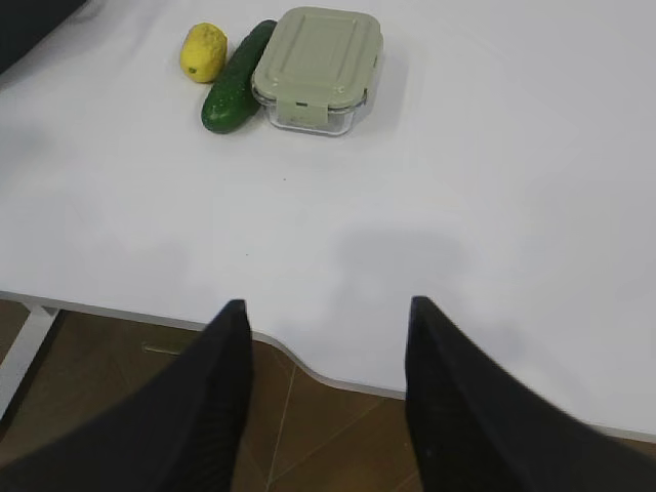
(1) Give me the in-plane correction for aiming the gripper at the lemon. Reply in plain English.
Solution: Aligning the claw with the lemon in the gripper's frame takes 11.3 centimeters left and 2.5 centimeters up.
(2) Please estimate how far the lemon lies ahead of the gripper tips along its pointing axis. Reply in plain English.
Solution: The remaining forward travel before the fingers are even with the lemon is 42.9 centimeters.
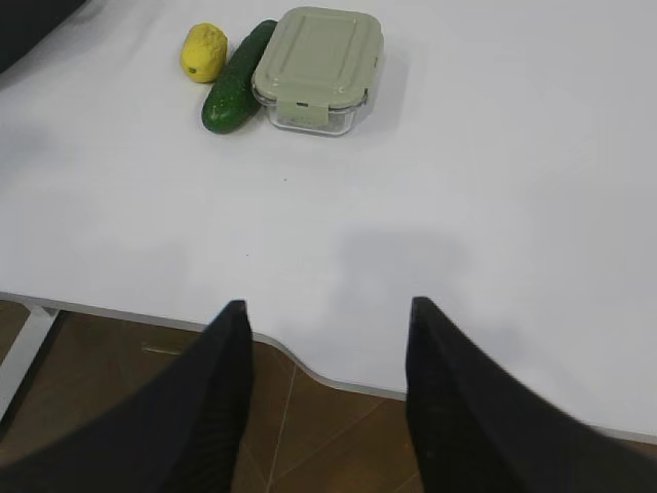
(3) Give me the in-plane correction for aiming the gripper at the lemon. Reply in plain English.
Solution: Aligning the claw with the lemon in the gripper's frame takes 11.1 centimeters left and 2.5 centimeters up.
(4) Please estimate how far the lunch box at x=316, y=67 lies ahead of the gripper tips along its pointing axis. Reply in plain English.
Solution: The remaining forward travel before the fingers are even with the lunch box is 36.9 centimeters.
